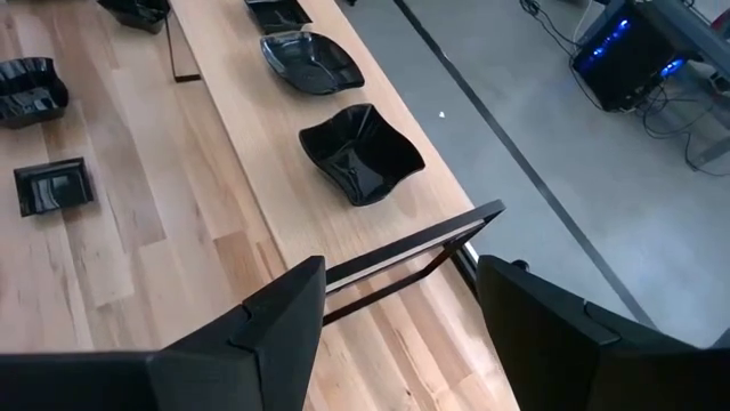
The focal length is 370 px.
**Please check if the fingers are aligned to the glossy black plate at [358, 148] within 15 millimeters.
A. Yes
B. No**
B

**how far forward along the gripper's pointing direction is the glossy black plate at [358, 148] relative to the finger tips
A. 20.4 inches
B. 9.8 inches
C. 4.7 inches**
B

